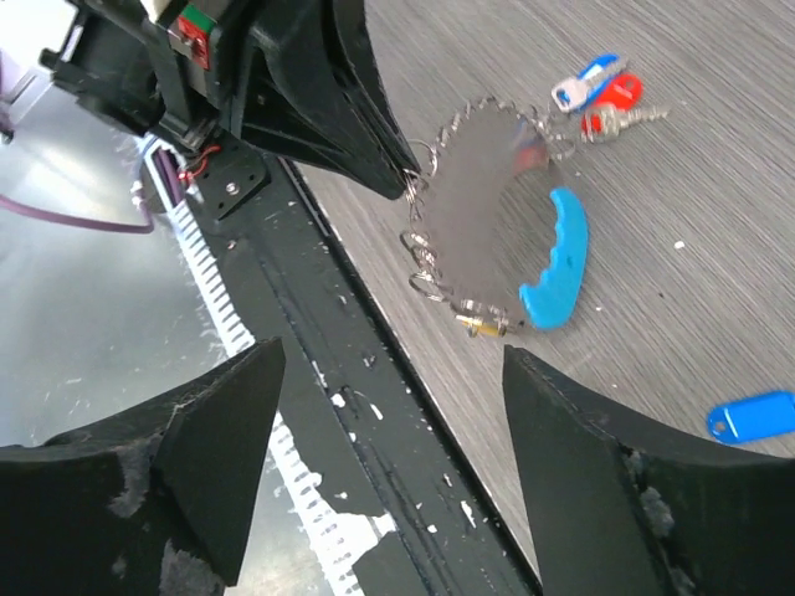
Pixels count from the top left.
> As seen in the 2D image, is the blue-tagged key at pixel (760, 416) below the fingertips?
Yes.
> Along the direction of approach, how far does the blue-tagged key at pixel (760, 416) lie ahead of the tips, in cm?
Around 3.9 cm to go.
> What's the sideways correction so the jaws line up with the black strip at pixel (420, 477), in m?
Should be 0.017 m to the right.
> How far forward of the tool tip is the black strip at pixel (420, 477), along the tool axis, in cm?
Approximately 3.9 cm.
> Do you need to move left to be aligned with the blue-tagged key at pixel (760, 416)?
no
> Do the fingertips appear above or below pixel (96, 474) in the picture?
In the picture, the fingertips are above pixel (96, 474).
